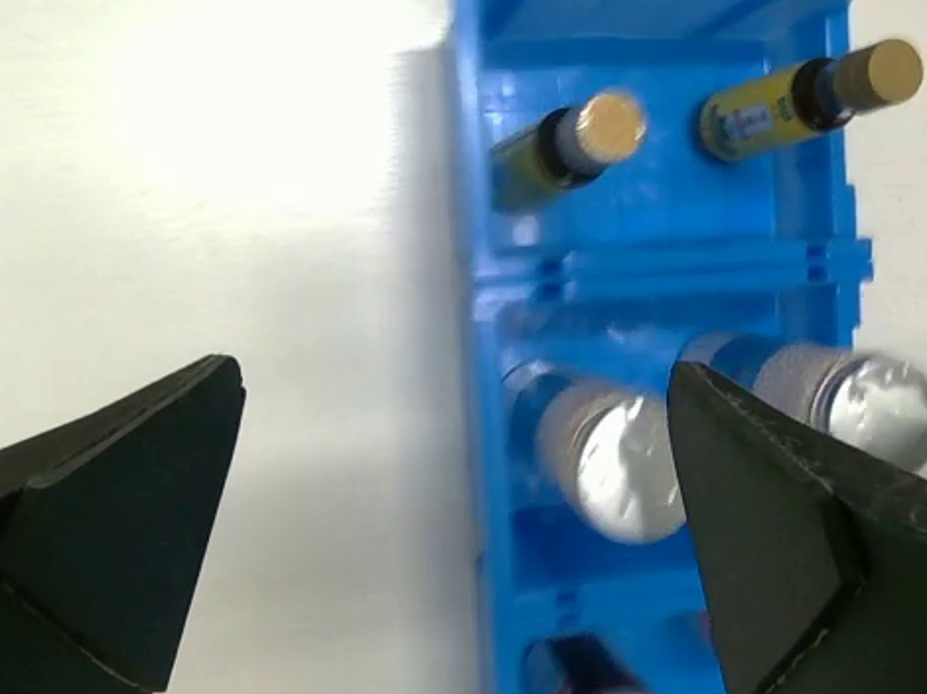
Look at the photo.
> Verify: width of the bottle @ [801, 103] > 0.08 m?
No.
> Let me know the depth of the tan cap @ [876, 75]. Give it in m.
Around 0.330 m.
